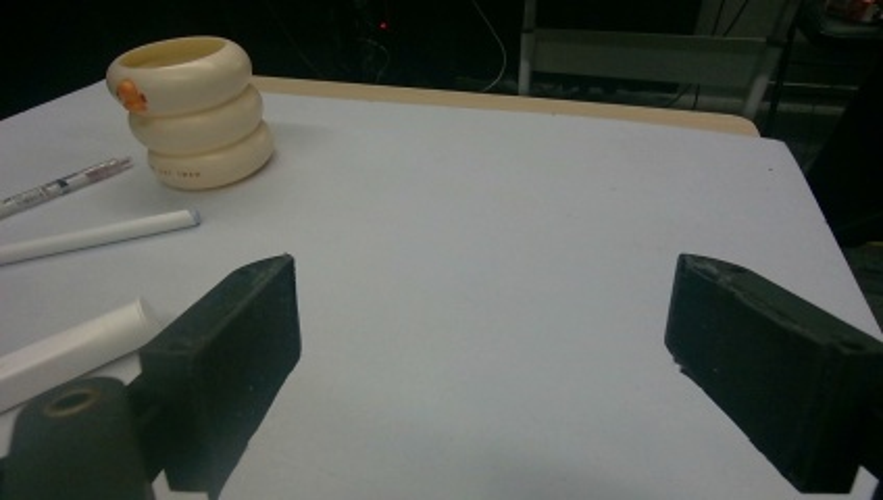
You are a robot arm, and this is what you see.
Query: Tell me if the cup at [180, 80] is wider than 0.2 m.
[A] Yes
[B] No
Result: B
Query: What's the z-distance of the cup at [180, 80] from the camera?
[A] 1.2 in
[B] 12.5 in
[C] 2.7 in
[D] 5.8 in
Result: B
